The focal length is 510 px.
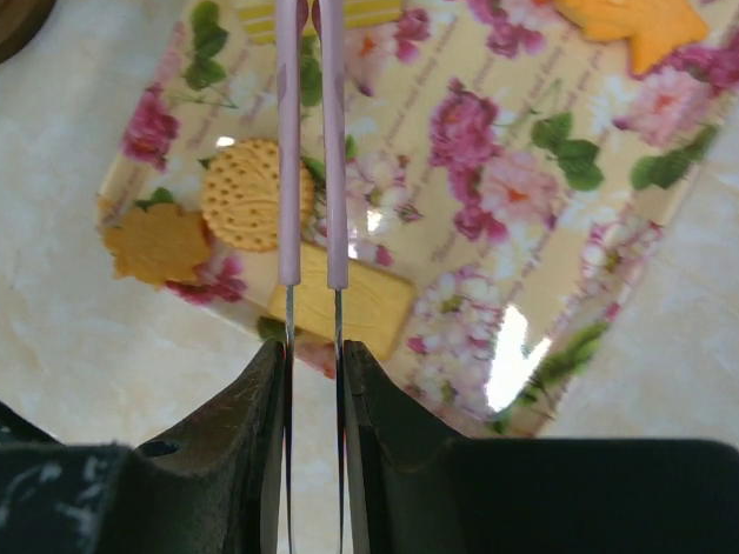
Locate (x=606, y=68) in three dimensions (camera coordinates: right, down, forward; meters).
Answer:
(0.097, -0.086, 0.215)

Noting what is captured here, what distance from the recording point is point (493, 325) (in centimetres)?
22.1

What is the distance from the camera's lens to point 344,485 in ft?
0.72

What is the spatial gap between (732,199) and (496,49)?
0.12m

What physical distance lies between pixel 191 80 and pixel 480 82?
12.5cm

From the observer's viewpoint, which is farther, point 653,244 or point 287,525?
point 287,525

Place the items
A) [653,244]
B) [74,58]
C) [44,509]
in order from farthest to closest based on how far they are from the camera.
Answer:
[74,58]
[653,244]
[44,509]

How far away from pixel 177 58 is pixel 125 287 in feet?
0.34

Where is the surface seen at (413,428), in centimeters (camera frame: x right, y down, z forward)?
(0.7, 2.4, 8.3)

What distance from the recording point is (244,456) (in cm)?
6.5

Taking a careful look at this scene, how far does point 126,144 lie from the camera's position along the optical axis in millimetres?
209

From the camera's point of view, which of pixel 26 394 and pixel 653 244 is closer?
pixel 653 244

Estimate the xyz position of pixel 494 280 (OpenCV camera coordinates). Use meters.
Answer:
(0.053, 0.001, 0.220)

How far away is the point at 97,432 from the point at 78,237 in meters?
0.09

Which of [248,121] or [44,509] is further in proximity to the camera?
[248,121]

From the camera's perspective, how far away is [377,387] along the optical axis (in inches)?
4.08

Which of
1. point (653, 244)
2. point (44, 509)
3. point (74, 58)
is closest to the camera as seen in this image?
point (44, 509)

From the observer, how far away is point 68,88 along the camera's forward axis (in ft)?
0.74

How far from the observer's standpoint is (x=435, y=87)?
216 millimetres

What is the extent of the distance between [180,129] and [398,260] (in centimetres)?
11.3

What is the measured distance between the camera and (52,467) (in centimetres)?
3.1

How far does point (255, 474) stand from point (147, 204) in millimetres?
193

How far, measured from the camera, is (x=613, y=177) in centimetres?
21.8
